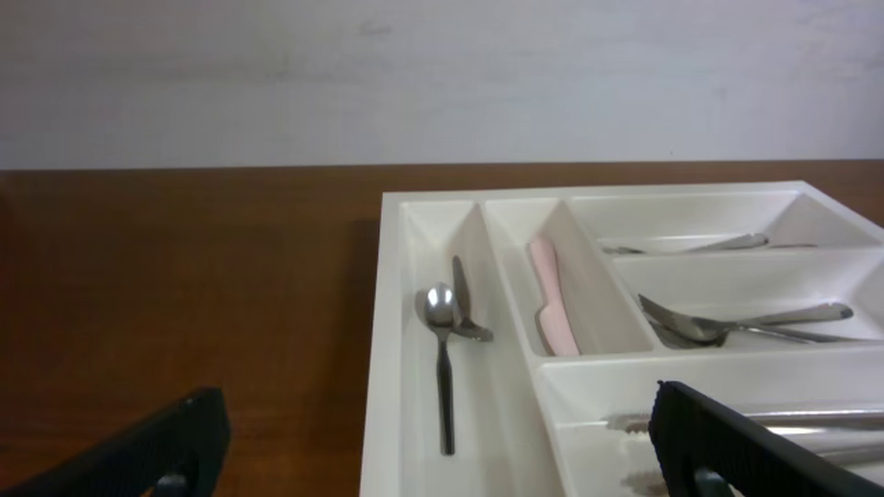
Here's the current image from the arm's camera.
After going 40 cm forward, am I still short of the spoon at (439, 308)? No.
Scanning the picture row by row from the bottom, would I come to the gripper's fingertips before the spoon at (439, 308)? Yes.
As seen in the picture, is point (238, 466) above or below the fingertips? Below.
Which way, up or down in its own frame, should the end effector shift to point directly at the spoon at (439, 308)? Down.
